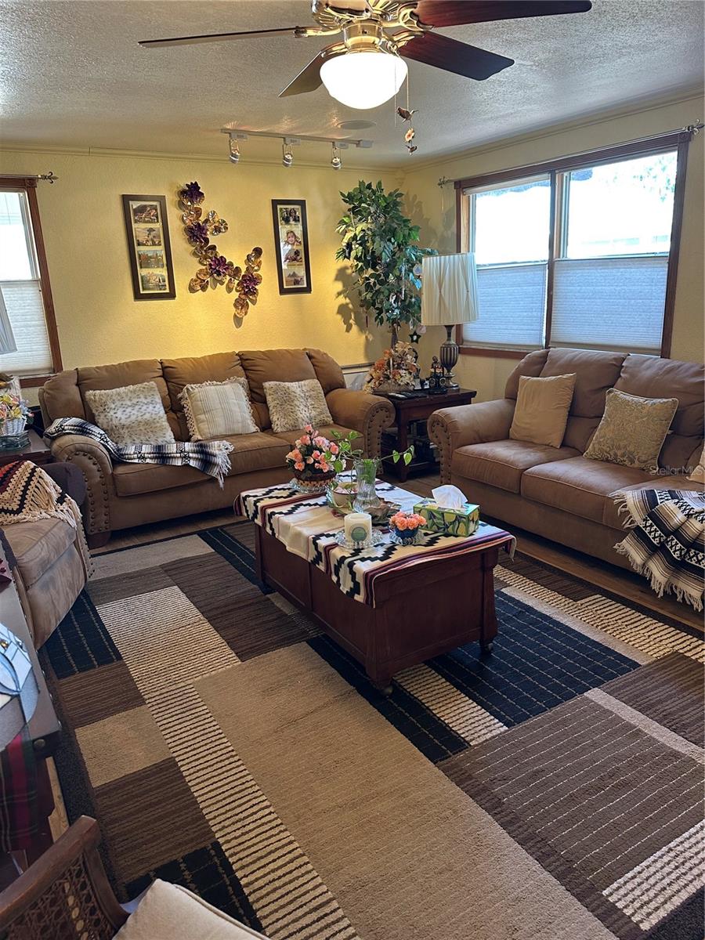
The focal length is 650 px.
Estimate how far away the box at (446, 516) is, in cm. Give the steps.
Endpoints: (413, 511), (479, 515)
Physical size ≈ 27.1 cm
Size in the image = √((479 - 413)² + (515 - 511)²) = 66 px
Distance = focal length · physical size / size in the image = 650 · 27.1 / 66 = 266.9 cm
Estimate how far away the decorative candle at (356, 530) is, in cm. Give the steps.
Endpoints: (357, 512), (357, 548)
Physical size ≈ 13.3 cm
Size in the image = 548 - 512 = 36 px
Distance = focal length · physical size / size in the image = 650 · 13.3 / 36 = 240.1 cm
